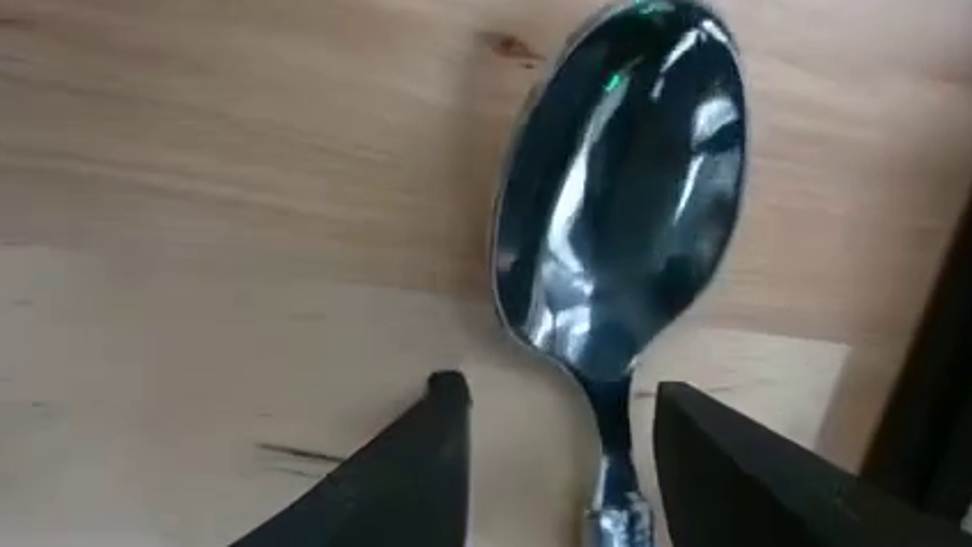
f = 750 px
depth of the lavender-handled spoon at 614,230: 9 centimeters
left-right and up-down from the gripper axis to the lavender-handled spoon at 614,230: Right: 0 centimeters; up: 3 centimeters
